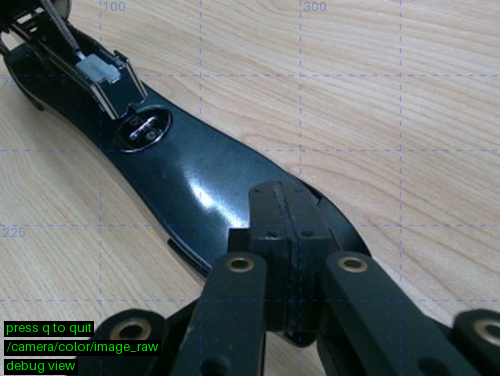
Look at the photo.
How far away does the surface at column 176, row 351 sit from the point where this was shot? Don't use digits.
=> six centimetres
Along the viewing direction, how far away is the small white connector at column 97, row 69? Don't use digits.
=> thirteen centimetres
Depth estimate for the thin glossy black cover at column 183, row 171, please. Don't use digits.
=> fourteen centimetres
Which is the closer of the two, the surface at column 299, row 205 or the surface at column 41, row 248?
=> the surface at column 299, row 205
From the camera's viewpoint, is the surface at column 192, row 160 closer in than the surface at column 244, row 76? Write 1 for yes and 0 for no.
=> 1
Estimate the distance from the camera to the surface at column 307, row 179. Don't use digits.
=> fourteen centimetres
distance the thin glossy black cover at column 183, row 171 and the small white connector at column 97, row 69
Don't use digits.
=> five centimetres
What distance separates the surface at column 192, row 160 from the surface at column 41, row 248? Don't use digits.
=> eight centimetres
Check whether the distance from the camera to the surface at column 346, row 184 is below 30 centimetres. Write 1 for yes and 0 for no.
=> 1
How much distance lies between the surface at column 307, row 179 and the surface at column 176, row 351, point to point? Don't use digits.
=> ten centimetres
